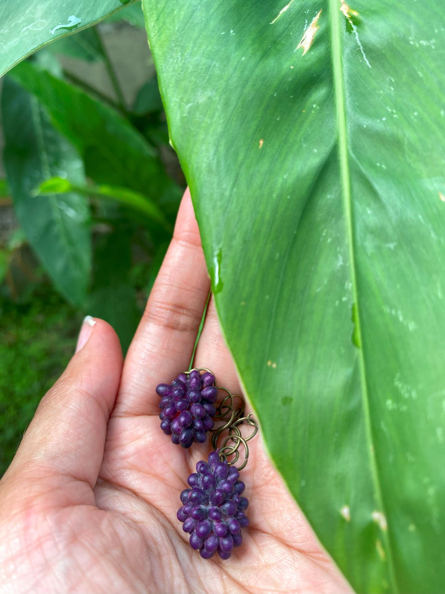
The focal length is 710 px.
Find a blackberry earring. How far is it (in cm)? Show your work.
Pixel: (219, 487)
Edges: (205, 557), (237, 395)
Size in pixels = √((237 − 205)² + (557 − 395)²) = 165 px
Physical size ≈ 4.7 cm
Distance from the camera = focal length × physical size / size in pixels = 710 × 4.7 / 165 = 20.2 cm
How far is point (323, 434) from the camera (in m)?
0.159
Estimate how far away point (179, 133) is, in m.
0.171
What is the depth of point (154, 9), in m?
0.178
